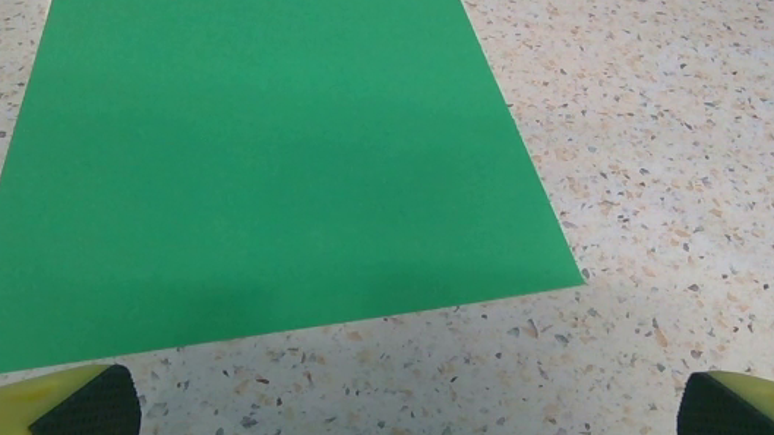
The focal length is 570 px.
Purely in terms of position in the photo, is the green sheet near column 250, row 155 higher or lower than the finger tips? Higher.
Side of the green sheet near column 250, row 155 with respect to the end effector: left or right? Left.
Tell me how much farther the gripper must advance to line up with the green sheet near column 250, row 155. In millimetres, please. Around 126mm.
